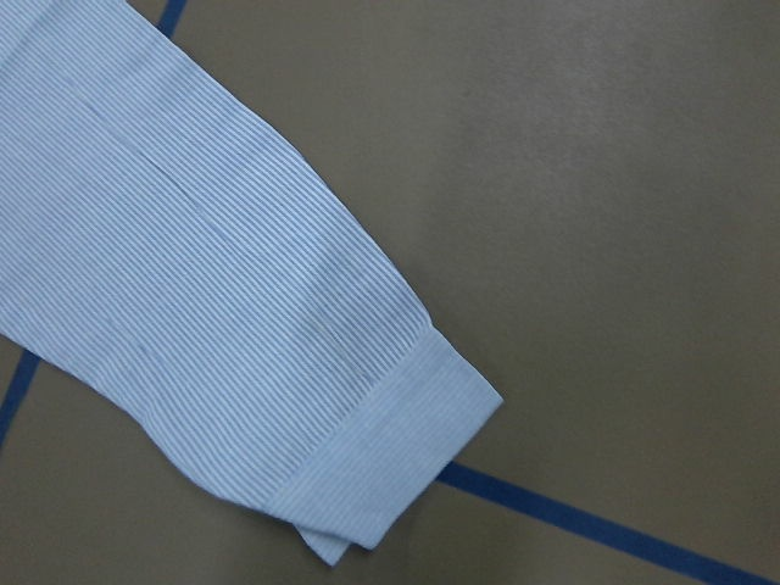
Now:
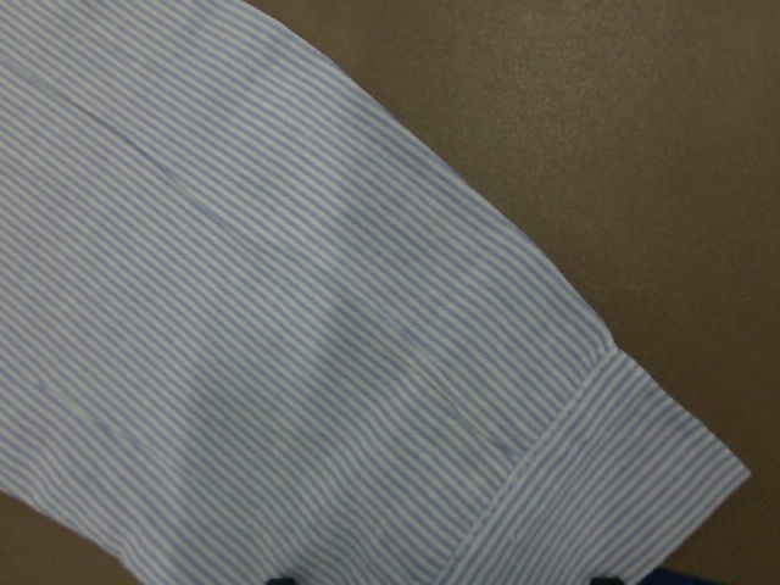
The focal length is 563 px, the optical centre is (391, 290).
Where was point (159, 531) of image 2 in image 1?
[163, 412]
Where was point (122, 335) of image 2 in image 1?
[156, 296]
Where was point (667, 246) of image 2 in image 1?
[472, 278]
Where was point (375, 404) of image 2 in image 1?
[298, 351]
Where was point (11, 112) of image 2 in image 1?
[108, 159]
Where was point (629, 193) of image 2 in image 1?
[455, 246]
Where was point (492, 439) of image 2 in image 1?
[362, 378]
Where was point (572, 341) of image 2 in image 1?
[412, 326]
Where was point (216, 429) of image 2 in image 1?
[204, 356]
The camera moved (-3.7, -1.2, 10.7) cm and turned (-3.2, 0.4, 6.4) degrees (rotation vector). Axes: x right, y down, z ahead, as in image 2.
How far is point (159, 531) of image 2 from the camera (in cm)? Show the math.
Same point in image 1: (163, 412)
Lens distortion: small
With the camera's turn undone = (163, 412) rotated by (3.2, -0.4, -6.4) degrees = (174, 404)
Shift in y = 404 - 531 = -127 px
Pixels from centre = 404 - 290 = 114 px
Depth = (focal length * move down - pixels from centre * move ahead) / shift = (563 * (-1.2) - 114 * 10.7) / (-127) = (-675.6 - 1219.8) / (-127) = -1895.4 / (-127) = 14.9 cm
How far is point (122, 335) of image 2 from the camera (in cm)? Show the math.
Same point in image 1: (156, 296)
Lens distortion: small
With the camera's turn undone = (156, 296) rotated by (3.2, -0.4, -6.4) degrees = (152, 291)
Shift in y = 291 - 335 = -44 px
Pixels from centre = 291 - 290 = 1 px
Depth = (focal length * move down - pixels from centre * move ahead) / shift = (563 * (-1.2) - 1 * 10.7) / (-44) = (-675.6 - 10.7) / (-44) = -686.3 / (-44) = 15.6 cm
